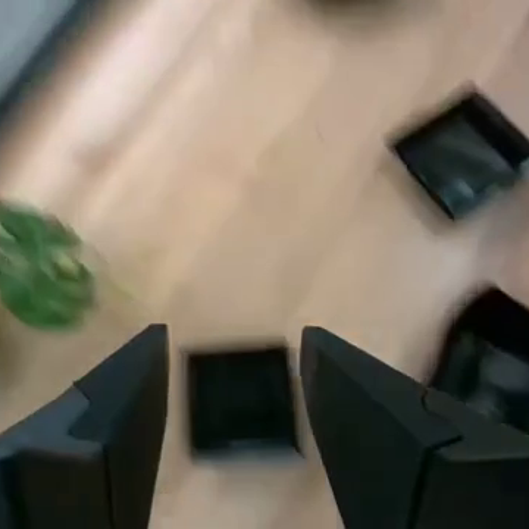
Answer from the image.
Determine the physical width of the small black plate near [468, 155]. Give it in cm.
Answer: 6.3cm wide.
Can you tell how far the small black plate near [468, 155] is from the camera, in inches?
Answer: Maybe 10.7in.
